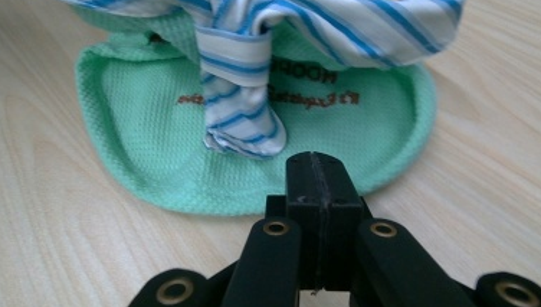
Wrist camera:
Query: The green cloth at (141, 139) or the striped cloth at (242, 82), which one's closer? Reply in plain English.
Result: Looking at the striped cloth at (242, 82) and the green cloth at (141, 139), the camera sits closer to the striped cloth.
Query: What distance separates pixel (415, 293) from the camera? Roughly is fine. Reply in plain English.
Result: From where the picture was taken, pixel (415, 293) is about 46mm away.
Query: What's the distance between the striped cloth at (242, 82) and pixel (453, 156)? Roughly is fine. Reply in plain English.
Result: The straight-line distance between the striped cloth at (242, 82) and pixel (453, 156) is 101mm.
